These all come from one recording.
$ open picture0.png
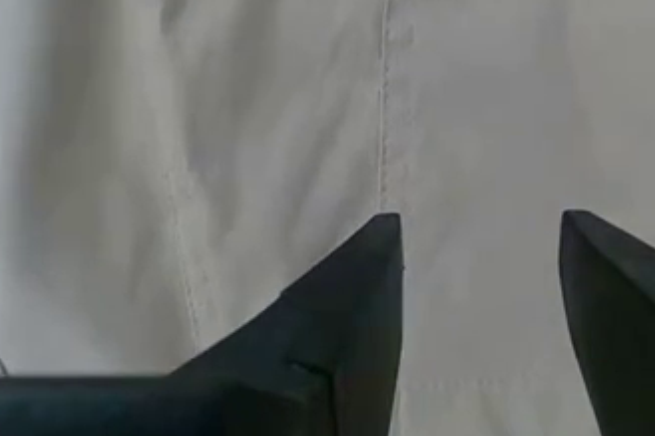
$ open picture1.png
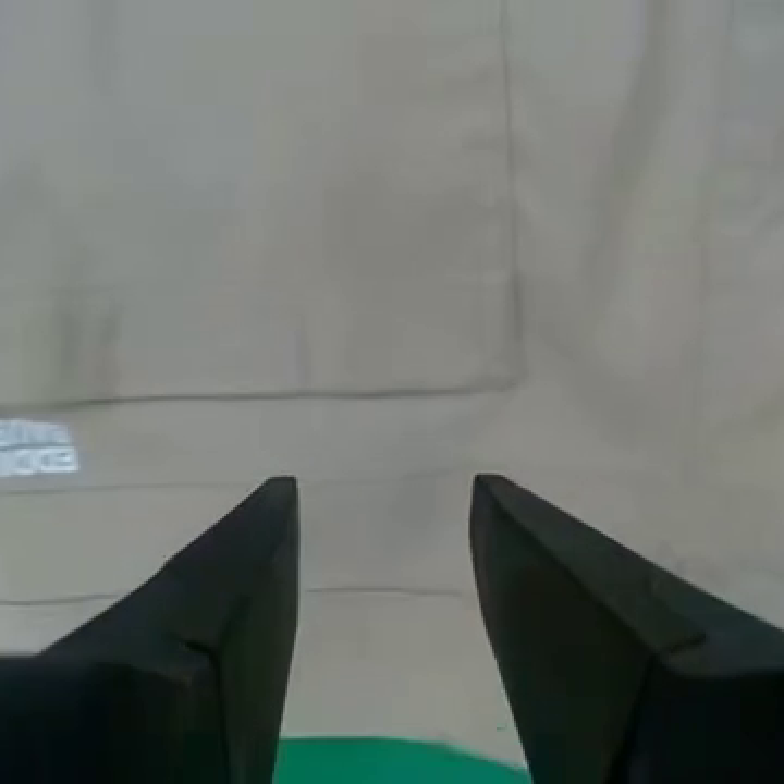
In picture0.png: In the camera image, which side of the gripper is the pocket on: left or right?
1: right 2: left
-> 1: right
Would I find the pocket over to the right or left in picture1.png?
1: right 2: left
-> 2: left
